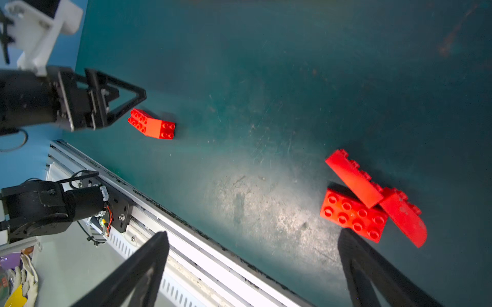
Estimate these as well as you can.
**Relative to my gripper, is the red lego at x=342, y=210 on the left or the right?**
right

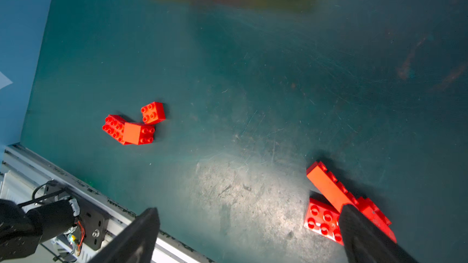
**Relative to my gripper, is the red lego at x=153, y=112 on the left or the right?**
left

